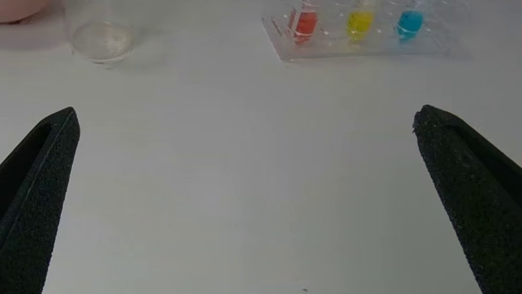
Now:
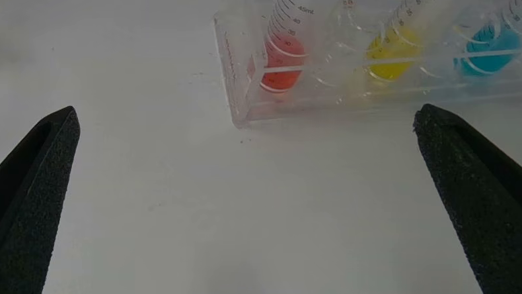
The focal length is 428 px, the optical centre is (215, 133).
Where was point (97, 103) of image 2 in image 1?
[207, 50]
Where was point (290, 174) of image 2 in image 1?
[317, 81]
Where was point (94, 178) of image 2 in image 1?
[212, 80]
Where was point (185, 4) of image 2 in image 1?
[245, 12]
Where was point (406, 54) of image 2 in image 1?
[368, 14]
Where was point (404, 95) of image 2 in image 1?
[373, 51]
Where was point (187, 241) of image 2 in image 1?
[267, 106]
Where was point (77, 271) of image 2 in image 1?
[211, 116]
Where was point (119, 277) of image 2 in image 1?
[234, 119]
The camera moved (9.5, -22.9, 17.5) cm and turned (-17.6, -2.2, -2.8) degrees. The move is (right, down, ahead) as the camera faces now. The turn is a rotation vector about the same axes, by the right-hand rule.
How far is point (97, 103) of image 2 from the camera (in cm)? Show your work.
Match in image 1: (207, 50)
Lens distortion: small
With the camera's turn undone = (207, 50) rotated by (17.6, 2.2, 2.8) degrees = (232, -100)
Parallax in y = -100 - 103 = -203 px
Pixels from centre = -100 - 133 = -233 px
Depth = (focal length × move down - pixels from centre × move ahead) / parallax = (428 × (-22.9) - (-233) × 17.5) / (-203) = (-9801.2 - (-4077.5)) / (-203) = -5723.7 / (-203) = 28.2 cm
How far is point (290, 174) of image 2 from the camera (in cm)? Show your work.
Match in image 1: (317, 81)
Lens distortion: small
With the camera's turn undone = (317, 81) rotated by (17.6, 2.2, 2.8) degrees = (351, -57)
Parallax in y = -57 - 174 = -231 px
Pixels from centre = -57 - 133 = -190 px
Depth = (focal length × move down - pixels from centre × move ahead) / parallax = (428 × (-22.9) - (-190) × 17.5) / (-231) = (-9801.2 - (-3325)) / (-231) = -6476.2 / (-231) = 28.0 cm
